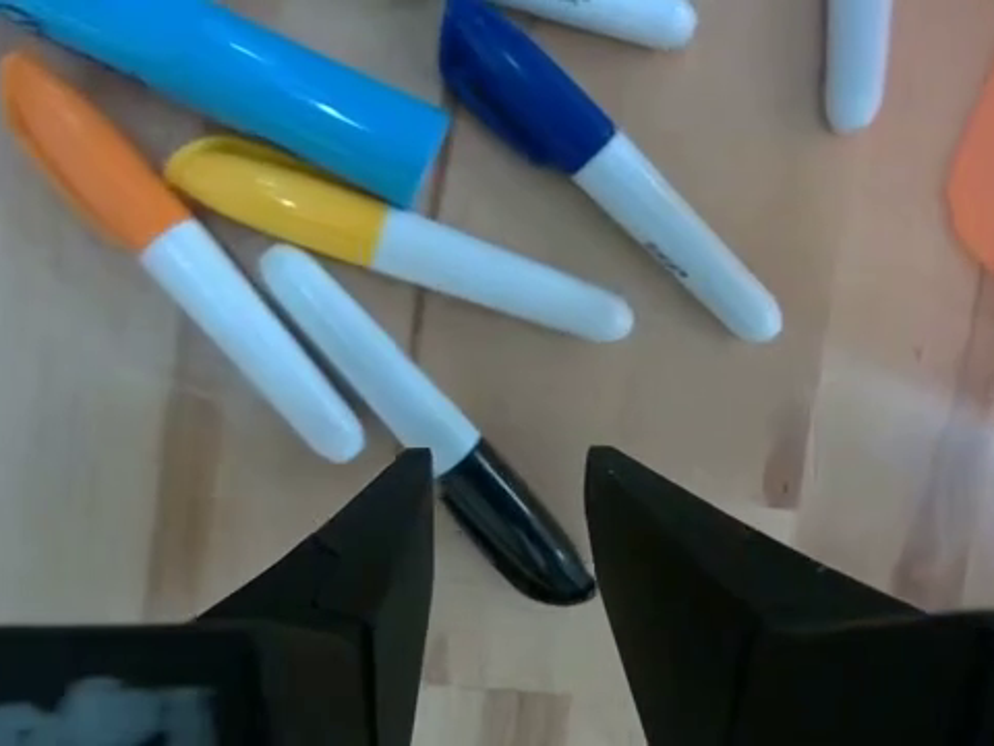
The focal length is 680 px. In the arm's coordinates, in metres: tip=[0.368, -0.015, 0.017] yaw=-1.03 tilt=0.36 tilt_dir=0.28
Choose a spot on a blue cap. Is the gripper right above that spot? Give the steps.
Blue cap: at (510, 83)
Spot straight below the gripper: (506, 468)
Error right in the picture ≈ 0.000 m
Error up in the picture ≈ 0.070 m
Picture right, in the arm's axes = (cos(yaw), sin(yaw)) = (cos(-1.03), sin(-1.03)) = (0.515, -0.857)
Picture up, in the arm's axes = (-sin(yaw), cos(yaw)) = (0.857, 0.515)
Move = error right × picture right + error up × picture up = 0.000 × (0.515, -0.857) + 0.070 × (0.857, 0.515) = (0.060, 0.036) m
Goal = tip + move = (0.368, -0.015) + (0.060, 0.036) = (0.428, 0.021) m
Length of the move = √(0.060² + 0.036²) = 0.070 m
Lined up (within 0.02 m)? 0.070 ≥ 0.02, so no
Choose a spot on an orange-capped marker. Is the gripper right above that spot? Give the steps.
Orange-capped marker: at (96, 166)
Spot straight below the gripper: (506, 468)
Error right in the picture ≈ -0.070 m
Error up in the picture ≈ 0.052 m
Picture right, in the arm's axes = (cos(yaw), sin(yaw)) = (cos(-1.03), sin(-1.03)) = (0.515, -0.857)
Picture up, in the arm's axes = (-sin(yaw), cos(yaw)) = (0.857, 0.515)
Move = error right × picture right + error up × picture up = -0.070 × (0.515, -0.857) + 0.052 × (0.857, 0.515) = (0.009, 0.087) m
Goal = tip + move = (0.368, -0.015) + (0.009, 0.087) = (0.377, 0.072) m
Length of the move = √(0.009² + 0.087²) = 0.087 m
Lined up (within 0.02 m)? 0.087 ≥ 0.02, so no
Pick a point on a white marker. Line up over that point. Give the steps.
White marker: at (864, 44)
Spot straight below the gripper: (506, 468)
Error right in the picture ≈ 0.073 m
Error up in the picture ≈ 0.083 m
Picture right, in the arm's axes = (cos(yaw), sin(yaw)) = (cos(-1.03), sin(-1.03)) = (0.515, -0.857)
Picture up, in the arm's axes = (-sin(yaw), cos(yaw)) = (0.857, 0.515)
Move = error right × picture right + error up × picture up = 0.073 × (0.515, -0.857) + 0.083 × (0.857, 0.515) = (0.109, -0.020) m
Goal = tip + move = (0.368, -0.015) + (0.109, -0.020) = (0.477, -0.035) m
Length of the move = √(0.109² + (-0.020)²) = 0.111 m
Lined up already (within 0.02 m)? 0.111 ≥ 0.02, so no
